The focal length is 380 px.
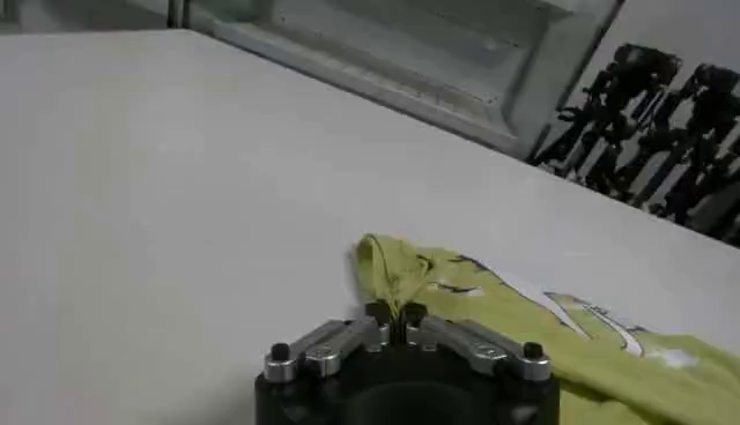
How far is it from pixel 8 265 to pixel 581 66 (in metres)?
1.019

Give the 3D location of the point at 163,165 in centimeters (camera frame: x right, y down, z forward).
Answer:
(-15.4, -3.8, 28.1)

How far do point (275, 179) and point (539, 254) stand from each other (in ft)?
0.838

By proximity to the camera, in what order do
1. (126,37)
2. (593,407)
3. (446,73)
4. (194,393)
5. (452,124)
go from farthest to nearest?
(446,73) → (452,124) → (126,37) → (593,407) → (194,393)

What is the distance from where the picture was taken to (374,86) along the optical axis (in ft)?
3.388

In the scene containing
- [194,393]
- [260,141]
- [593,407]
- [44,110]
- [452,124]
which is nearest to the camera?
[194,393]

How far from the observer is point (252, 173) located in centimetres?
31.3

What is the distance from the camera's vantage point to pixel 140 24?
3.797 feet

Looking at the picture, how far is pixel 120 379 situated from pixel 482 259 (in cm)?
25.8

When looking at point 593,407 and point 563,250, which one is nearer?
point 593,407

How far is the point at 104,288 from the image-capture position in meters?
0.179

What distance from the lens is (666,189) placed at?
131.5cm

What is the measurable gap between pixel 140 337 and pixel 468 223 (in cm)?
29.0

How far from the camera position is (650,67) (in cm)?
100.4

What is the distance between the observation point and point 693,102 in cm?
115.3

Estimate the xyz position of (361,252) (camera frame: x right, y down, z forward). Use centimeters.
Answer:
(-0.7, 2.4, 26.0)

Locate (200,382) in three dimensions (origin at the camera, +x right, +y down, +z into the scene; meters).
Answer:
(-0.071, 0.069, 0.158)

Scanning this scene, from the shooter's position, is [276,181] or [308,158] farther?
[308,158]

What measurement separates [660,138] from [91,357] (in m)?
1.380

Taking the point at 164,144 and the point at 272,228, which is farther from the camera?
the point at 164,144

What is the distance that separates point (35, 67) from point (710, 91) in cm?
151.2

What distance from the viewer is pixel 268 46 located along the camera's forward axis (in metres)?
1.031

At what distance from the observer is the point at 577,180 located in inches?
44.84
